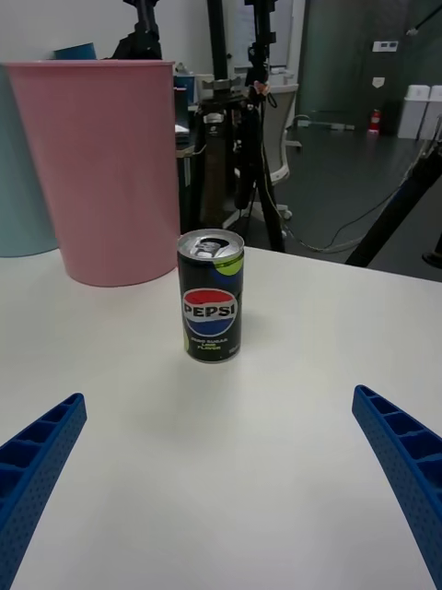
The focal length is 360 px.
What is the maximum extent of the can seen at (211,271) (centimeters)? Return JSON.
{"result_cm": 11.2}
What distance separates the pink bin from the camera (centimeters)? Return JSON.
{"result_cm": 33.6}
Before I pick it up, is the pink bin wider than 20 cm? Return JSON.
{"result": false}
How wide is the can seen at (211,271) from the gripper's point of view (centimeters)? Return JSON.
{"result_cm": 4.8}
